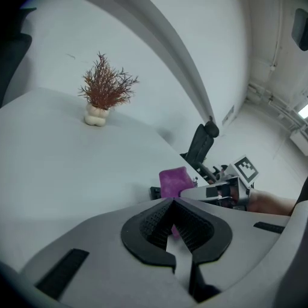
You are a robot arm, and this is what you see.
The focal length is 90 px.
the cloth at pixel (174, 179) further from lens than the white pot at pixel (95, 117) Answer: No.
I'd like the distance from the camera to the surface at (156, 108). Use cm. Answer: Close to 88.5 cm.
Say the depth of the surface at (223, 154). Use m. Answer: That's 2.232 m.
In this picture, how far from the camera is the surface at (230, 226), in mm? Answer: Looks like 35 mm.
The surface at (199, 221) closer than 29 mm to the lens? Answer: No.
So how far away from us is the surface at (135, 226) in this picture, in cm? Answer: Estimated at 5.3 cm.
